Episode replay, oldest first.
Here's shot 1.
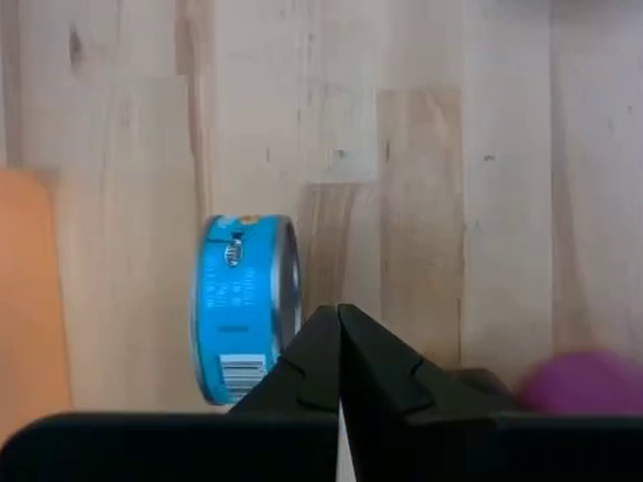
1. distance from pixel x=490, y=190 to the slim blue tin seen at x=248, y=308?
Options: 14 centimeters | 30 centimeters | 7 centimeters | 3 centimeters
14 centimeters
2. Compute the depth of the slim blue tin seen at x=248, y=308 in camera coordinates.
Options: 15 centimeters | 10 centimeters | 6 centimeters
15 centimeters
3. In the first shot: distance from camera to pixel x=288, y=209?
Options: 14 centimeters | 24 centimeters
24 centimeters
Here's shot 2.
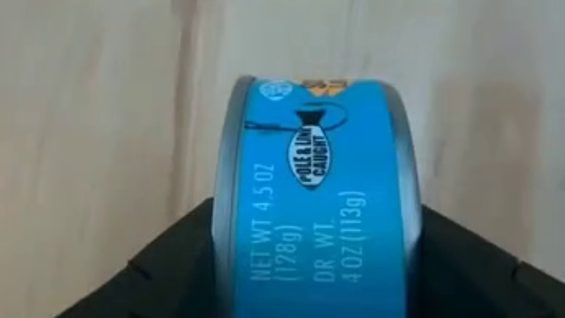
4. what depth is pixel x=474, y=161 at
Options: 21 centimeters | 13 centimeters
21 centimeters
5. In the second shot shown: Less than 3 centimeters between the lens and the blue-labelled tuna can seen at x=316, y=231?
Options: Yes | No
No
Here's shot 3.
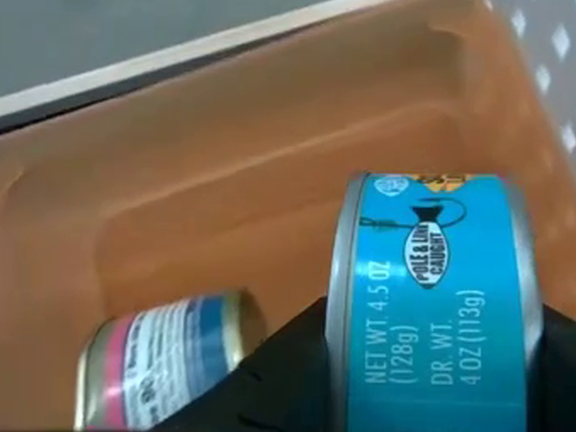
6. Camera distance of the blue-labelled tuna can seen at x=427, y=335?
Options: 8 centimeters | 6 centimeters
8 centimeters
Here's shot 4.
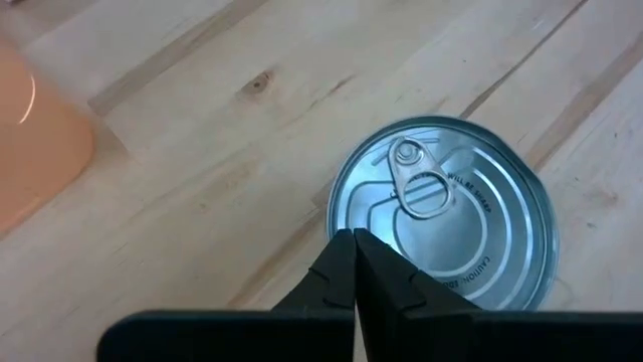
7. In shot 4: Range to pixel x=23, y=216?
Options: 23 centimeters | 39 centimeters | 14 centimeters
14 centimeters
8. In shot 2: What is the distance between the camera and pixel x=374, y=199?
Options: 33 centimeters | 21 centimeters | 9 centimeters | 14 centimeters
9 centimeters
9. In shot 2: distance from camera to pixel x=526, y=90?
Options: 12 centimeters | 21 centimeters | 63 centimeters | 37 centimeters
21 centimeters
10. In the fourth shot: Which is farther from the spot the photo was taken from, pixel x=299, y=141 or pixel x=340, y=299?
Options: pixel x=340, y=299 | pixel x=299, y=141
pixel x=299, y=141
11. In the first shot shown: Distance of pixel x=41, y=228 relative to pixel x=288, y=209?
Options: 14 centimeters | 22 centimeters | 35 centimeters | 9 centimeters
14 centimeters
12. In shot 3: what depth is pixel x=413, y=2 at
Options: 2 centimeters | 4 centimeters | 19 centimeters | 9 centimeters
19 centimeters
